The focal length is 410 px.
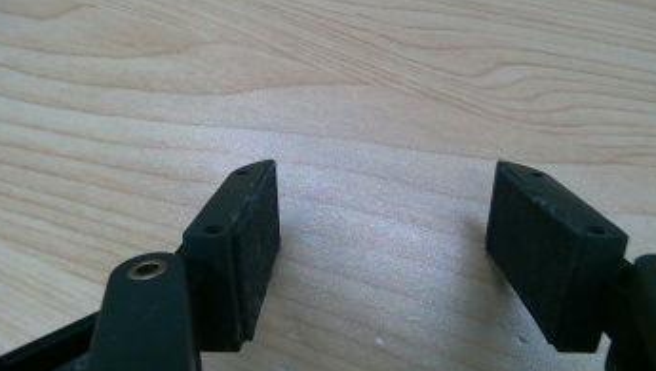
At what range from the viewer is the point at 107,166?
126 millimetres

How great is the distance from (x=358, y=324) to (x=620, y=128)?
0.101m

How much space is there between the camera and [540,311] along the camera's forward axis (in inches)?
2.95

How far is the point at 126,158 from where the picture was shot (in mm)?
127

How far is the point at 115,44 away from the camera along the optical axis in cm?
14.8

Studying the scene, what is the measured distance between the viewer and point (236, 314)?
0.071m

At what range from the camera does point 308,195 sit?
0.389 feet

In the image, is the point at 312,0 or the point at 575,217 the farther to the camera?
the point at 312,0

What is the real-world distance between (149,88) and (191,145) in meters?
0.028

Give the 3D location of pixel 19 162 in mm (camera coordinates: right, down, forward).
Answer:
(-92, -7, 128)

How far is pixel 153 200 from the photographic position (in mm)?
120

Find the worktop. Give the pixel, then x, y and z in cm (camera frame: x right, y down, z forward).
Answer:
(358, 73), at (1.0, -3.8, 13.8)

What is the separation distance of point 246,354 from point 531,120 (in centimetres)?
10.7

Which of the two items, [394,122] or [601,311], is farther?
[394,122]

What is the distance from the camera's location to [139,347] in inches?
2.03

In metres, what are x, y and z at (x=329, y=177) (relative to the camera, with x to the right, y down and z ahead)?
(0.001, -0.002, 0.121)

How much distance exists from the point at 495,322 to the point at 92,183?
11.7cm

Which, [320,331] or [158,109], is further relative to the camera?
[158,109]
